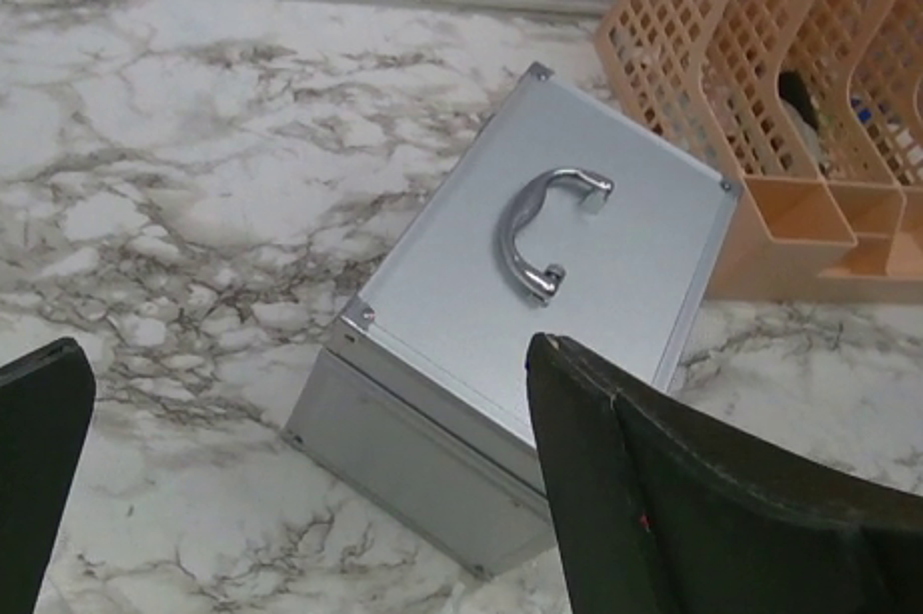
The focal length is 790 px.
Q: How much left-right adjustment before the fingers are lined up with the grey metal rectangular medicine kit at x=571, y=225?
(1) right: 13.5 centimeters
(2) left: 13.5 centimeters
A: 1
Q: Before grasping the curved silver handle at x=541, y=283, does the gripper need to go left?
(1) Yes
(2) No
A: 2
Q: How far is the grey metal rectangular medicine kit at x=571, y=225 in front of your fingers, counting only the direction they point?
(1) 21.1 centimeters
(2) 39.3 centimeters
A: 1
